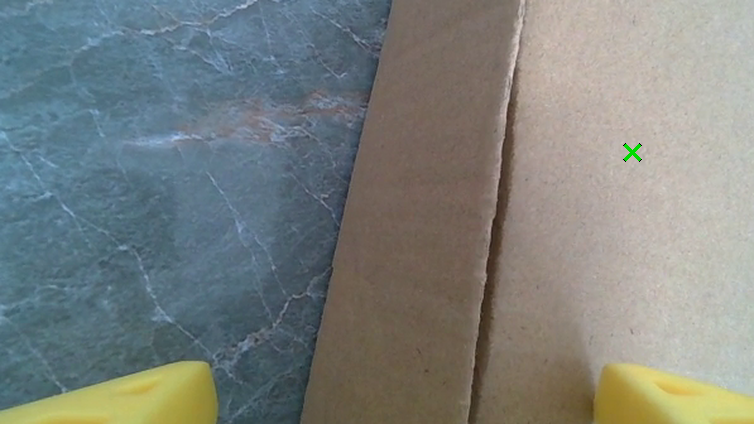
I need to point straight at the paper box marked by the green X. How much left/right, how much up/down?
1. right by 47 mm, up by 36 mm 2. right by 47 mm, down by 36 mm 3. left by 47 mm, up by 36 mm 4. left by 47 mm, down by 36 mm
1
